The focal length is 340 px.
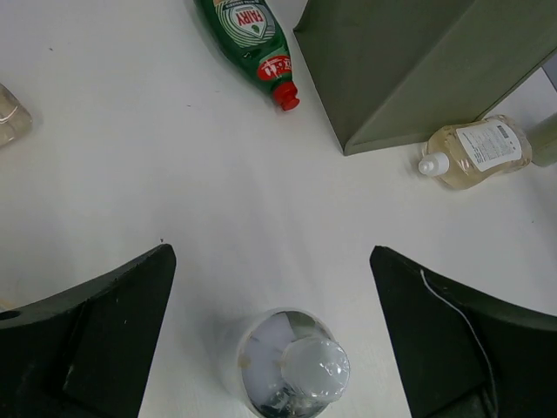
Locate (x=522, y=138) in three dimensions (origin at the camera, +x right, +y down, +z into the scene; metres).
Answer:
(0.355, -0.108, 0.490)

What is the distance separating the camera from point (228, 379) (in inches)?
12.19

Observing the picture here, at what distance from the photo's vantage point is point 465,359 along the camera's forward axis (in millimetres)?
79

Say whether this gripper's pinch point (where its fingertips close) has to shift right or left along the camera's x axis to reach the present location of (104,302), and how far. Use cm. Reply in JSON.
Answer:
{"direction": "left", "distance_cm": 4.5}

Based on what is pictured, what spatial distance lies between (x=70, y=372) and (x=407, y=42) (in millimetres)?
350

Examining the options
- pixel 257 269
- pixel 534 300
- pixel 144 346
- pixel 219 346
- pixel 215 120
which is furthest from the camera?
pixel 534 300

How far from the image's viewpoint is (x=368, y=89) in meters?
0.375

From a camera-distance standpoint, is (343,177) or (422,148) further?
(422,148)

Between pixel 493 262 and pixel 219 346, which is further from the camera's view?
pixel 493 262

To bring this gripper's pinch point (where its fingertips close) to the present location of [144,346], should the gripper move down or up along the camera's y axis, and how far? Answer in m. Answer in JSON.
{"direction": "down", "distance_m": 0.027}

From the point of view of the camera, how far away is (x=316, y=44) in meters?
0.452

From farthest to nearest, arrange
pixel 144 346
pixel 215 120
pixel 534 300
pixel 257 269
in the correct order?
pixel 534 300, pixel 215 120, pixel 257 269, pixel 144 346

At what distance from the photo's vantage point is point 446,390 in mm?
88

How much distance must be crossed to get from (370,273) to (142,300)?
1.042ft

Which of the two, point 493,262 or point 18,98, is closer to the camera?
point 18,98

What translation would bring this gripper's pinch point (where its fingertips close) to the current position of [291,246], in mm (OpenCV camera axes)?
(14, 18, 226)

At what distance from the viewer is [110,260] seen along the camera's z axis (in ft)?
1.041

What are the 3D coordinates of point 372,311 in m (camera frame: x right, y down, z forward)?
(0.103, 0.110, 0.374)

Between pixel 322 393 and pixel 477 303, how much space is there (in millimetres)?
111

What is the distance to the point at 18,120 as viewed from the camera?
317 mm

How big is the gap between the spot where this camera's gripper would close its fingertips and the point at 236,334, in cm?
20.6

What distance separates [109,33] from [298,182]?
0.960ft

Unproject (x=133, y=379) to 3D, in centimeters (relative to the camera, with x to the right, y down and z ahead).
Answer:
(-4.7, 5.3, 10.7)

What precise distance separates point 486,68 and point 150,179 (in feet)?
1.250

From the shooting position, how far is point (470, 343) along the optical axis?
0.077 m

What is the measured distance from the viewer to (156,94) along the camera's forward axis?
0.395 meters

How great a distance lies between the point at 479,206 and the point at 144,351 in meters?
0.493
